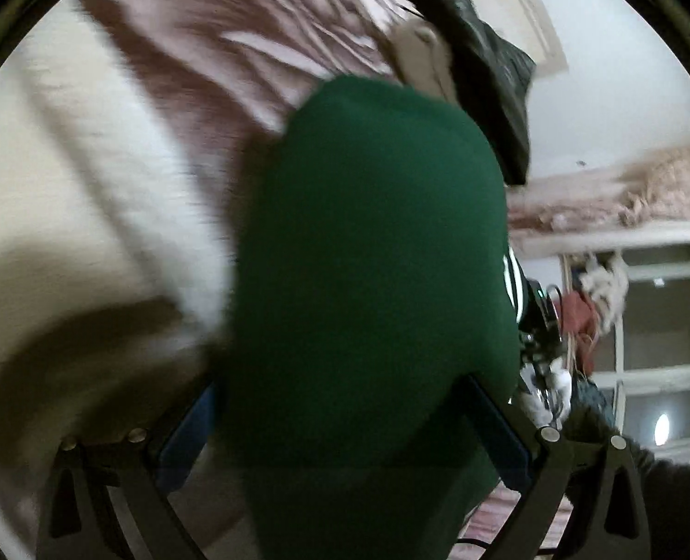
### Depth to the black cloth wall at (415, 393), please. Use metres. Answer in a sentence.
This photo doesn't show any black cloth wall.

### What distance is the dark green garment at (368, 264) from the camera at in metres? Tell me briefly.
0.098 m.

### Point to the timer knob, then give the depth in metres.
I can't see the timer knob here.

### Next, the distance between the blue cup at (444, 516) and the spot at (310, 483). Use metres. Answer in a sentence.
There isn't a blue cup in this view.

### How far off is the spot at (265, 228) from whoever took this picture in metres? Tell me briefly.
0.101 m from the camera.

